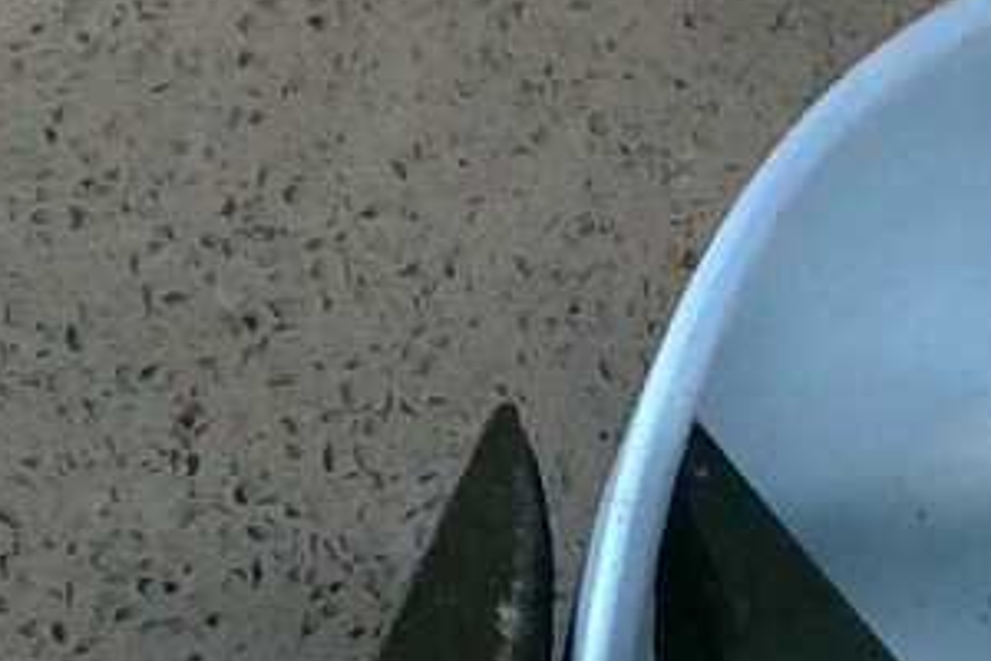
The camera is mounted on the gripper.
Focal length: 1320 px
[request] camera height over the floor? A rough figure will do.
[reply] 15 centimetres.
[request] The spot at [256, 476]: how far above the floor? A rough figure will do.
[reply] 0 centimetres.
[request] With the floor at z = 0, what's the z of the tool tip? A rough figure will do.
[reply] 5 centimetres.
